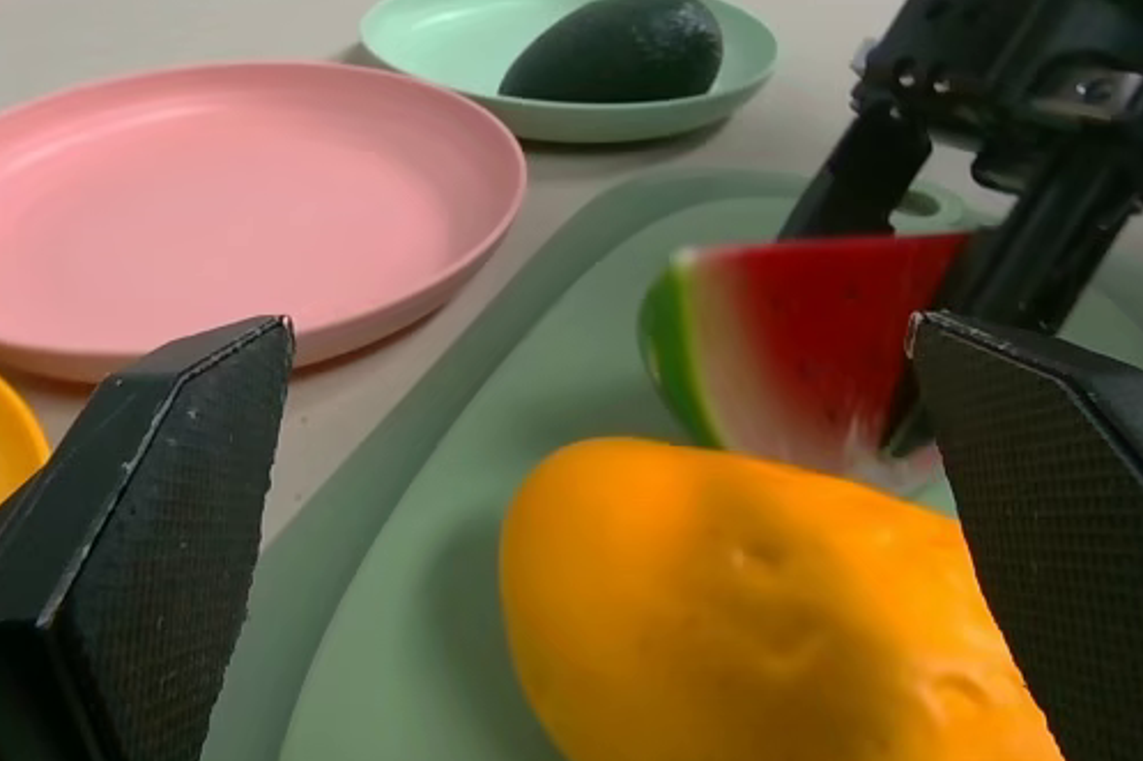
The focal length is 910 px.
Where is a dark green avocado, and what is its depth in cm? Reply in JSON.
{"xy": [638, 44], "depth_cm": 35.3}
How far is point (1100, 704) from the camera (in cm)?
7.0
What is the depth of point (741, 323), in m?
0.184
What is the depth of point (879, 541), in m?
0.124
